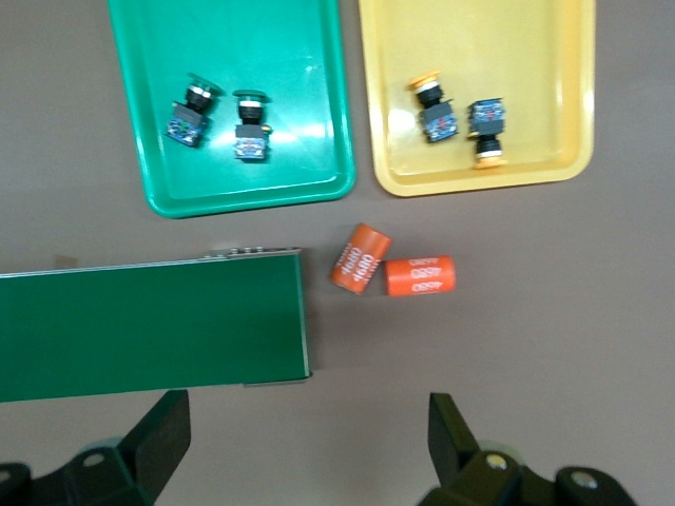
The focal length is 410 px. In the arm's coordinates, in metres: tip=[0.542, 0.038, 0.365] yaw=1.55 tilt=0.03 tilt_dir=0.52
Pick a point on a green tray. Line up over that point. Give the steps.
Green tray: pixel (277, 47)
Going straight down, the gripper lands at: (324, 260)
Offset right in the image ~ -0.052 m
Offset up in the image ~ 0.258 m
Image right, in the arm's axes = (cos(yaw), sin(yaw)) = (cos(1.55), sin(1.55)) = (0.021, 1.000)
Image up, in the arm's axes = (-sin(yaw), cos(yaw)) = (-1.000, 0.021)
Move = offset right * image right + offset up * image up = -0.052 * (0.021, 1.000) + 0.258 * (-1.000, 0.021) = (-0.259, -0.047) m
New position = tip + move = (0.542, 0.038) + (-0.259, -0.047) = (0.283, -0.009) m
Distance to move = sqrt((-0.259)**2 + (-0.047)**2) = 0.263 m
Already lined up (within 0.02 m)? 0.263 >= 0.02, so no
